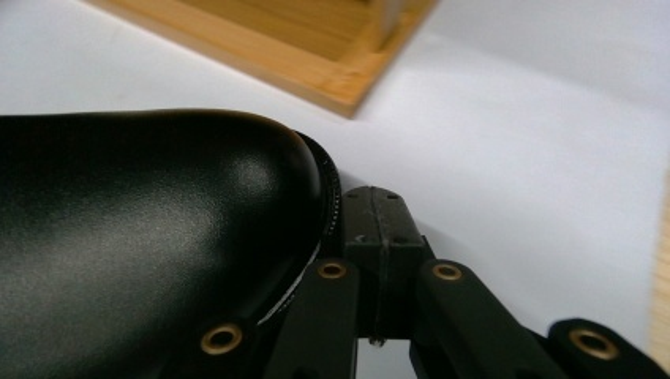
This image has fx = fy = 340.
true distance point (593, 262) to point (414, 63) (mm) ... 116
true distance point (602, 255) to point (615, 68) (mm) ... 102
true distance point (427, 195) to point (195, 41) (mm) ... 142
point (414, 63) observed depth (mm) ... 173
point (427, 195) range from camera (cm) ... 13.8
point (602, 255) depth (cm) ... 12.5
